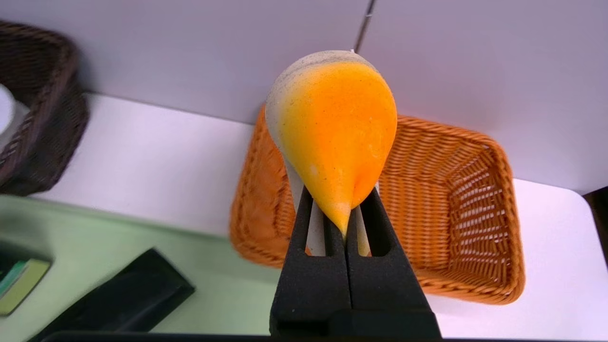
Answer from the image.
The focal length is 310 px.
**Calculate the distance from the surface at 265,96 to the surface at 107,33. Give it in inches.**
Approx. 7.3 inches

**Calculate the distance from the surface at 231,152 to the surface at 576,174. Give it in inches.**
Approx. 19.1 inches

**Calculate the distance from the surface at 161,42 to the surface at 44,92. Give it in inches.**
Approx. 4.9 inches

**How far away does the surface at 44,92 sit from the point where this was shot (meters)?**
Approx. 0.310 meters

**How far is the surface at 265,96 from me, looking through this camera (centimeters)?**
Approx. 39.0 centimeters

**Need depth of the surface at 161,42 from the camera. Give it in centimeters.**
Approx. 33.6 centimeters

